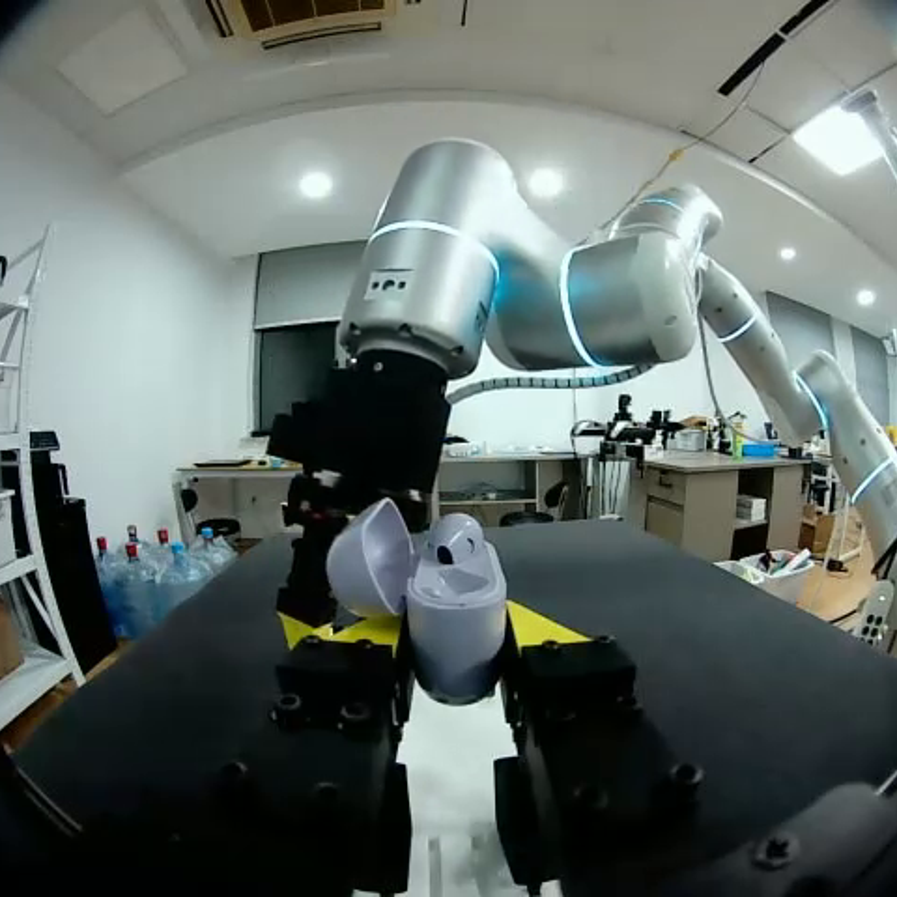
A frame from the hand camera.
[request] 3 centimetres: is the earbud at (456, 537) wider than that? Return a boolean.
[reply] False
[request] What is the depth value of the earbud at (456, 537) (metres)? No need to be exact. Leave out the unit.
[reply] 0.11
